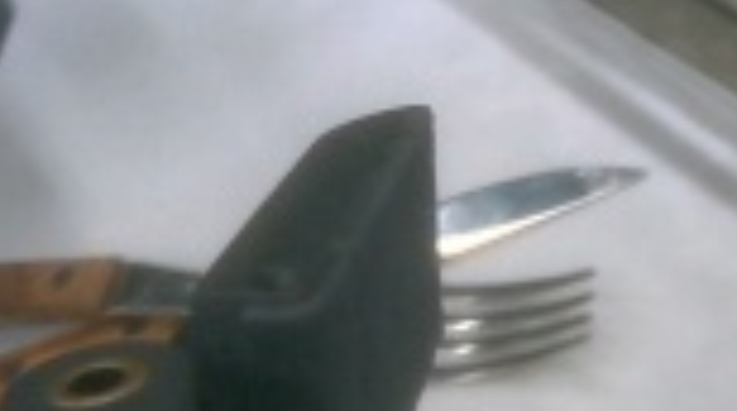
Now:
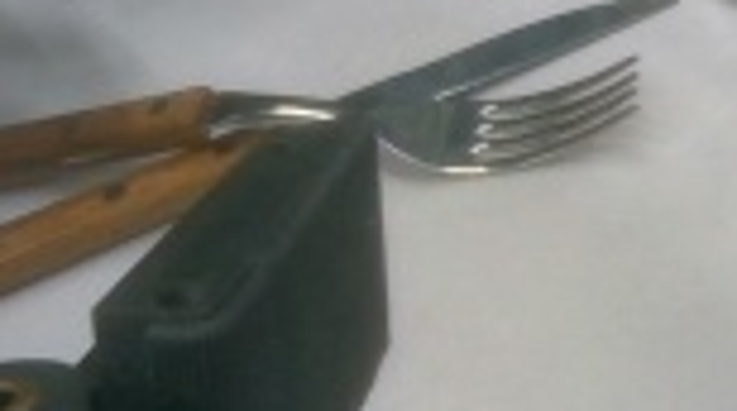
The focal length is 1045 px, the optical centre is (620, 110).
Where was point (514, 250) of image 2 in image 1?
out of view
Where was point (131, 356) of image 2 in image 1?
on the gripper
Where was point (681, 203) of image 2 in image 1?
out of view
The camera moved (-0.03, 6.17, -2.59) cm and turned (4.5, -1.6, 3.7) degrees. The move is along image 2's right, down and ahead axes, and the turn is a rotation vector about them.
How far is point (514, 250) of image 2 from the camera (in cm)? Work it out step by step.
Match in image 1: out of view, so can't triangulate
Depth by eye ~ 22.3 cm
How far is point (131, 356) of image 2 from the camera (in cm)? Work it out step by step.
Match in image 1: it moves with the camera, so can't triangulate
Depth by eye ~ 6.5 cm
